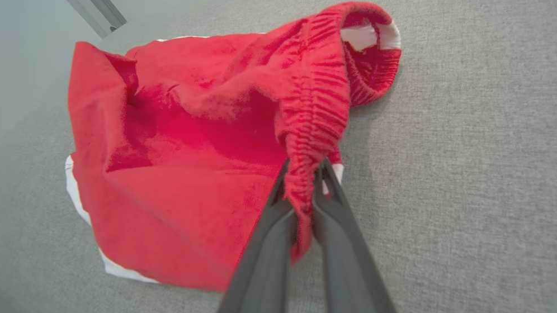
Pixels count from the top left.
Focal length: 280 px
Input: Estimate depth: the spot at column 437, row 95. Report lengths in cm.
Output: 16.5 cm
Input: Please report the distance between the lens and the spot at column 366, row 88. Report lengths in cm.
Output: 16.0 cm
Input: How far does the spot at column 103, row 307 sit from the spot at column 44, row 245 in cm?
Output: 10.1 cm
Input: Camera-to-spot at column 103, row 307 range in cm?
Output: 19.9 cm
